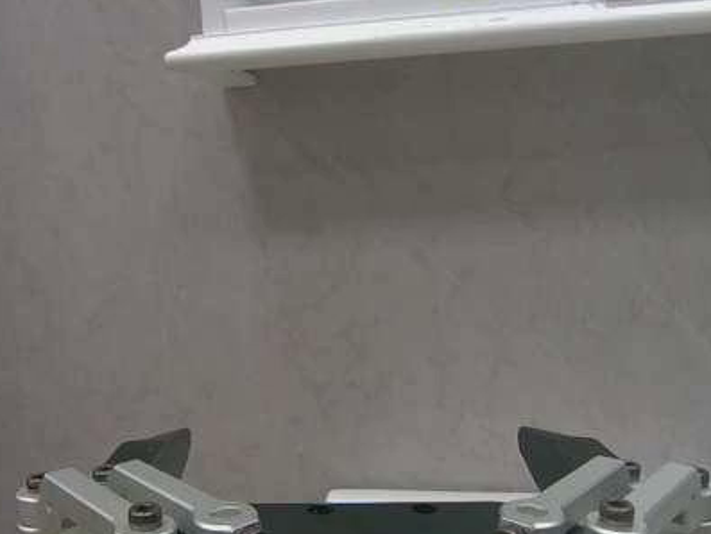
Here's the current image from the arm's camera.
- Please tell me the depth of the spot at pixel column 634, row 95 as seen from the camera.
- Maybe 55.5 cm.
- Distance of the spot at pixel column 237, row 466 from the lens?
- Roughly 64.4 cm from the viewpoint.
- Work out how far the spot at pixel column 108, row 149 is from the camera's viewpoint.
- It's 61.6 cm away.
- Which one's further back, the spot at pixel column 332, row 472 or the spot at pixel column 355, row 47?
- The farther one is the spot at pixel column 332, row 472.
- From the camera, how far is the spot at pixel column 162, row 382?
- Depth: 64.1 cm.
- At what distance from the camera does the spot at pixel column 22, row 206 appear?
- About 63.4 cm from the camera.
